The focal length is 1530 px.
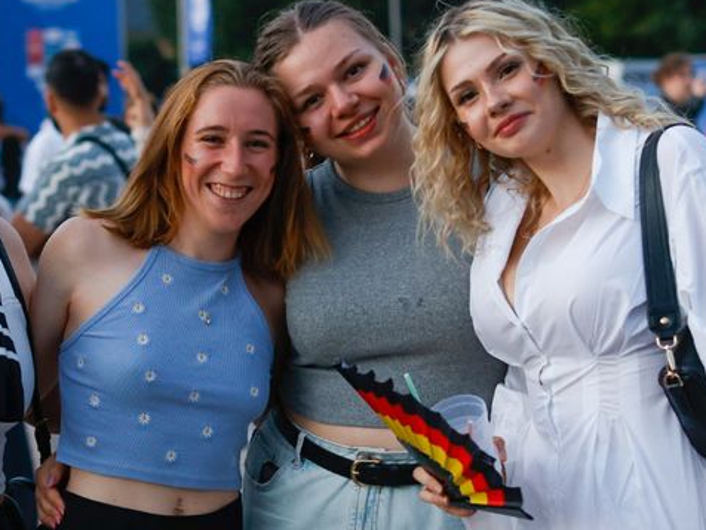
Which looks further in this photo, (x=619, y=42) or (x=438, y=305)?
(x=619, y=42)

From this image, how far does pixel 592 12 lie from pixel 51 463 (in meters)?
55.4

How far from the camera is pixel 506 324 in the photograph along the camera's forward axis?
2.78 metres

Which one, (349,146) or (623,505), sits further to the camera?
(349,146)

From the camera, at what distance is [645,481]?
8.63 feet

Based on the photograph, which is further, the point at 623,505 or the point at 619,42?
the point at 619,42

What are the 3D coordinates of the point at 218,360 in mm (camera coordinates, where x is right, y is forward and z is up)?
(-266, 3026, -188)

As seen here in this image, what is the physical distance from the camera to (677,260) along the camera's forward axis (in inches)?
102

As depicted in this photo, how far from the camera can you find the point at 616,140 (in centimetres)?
274

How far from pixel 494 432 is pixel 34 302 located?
3.14 feet

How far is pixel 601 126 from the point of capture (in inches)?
110

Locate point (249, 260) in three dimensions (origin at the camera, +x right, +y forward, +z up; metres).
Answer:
(-0.22, 3.24, 0.01)

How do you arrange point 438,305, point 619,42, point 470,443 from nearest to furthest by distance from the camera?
1. point 470,443
2. point 438,305
3. point 619,42

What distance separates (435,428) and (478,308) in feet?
1.13

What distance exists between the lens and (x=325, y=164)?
11.4 ft

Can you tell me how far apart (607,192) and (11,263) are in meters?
1.13

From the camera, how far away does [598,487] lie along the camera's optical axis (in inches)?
104

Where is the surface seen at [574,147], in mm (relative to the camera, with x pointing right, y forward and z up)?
(403, 2830, 212)

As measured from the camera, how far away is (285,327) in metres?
3.21

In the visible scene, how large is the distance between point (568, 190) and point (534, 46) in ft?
0.88

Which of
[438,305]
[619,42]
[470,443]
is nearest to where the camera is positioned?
[470,443]

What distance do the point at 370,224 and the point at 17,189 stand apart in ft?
31.4

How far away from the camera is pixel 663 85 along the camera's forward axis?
13.1 metres
